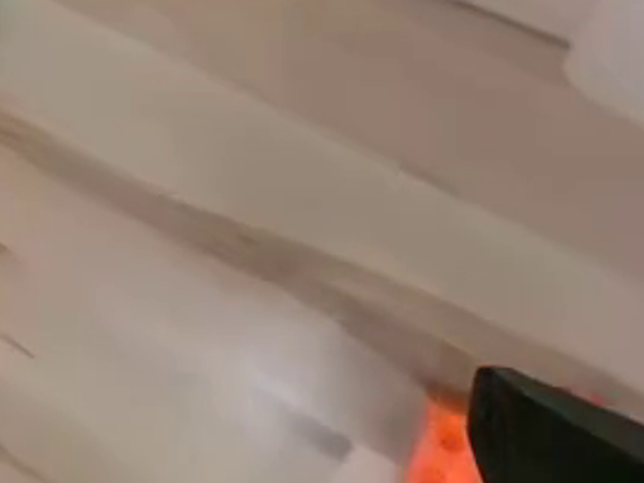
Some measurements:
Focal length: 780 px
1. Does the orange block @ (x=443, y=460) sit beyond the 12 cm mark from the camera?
yes
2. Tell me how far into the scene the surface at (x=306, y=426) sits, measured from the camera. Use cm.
~27.4 cm
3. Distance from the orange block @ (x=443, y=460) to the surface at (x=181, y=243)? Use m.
~0.112 m
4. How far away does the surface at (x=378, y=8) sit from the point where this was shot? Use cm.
~26.8 cm
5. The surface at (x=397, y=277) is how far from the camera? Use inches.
~10.6 in
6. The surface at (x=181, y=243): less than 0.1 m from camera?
no
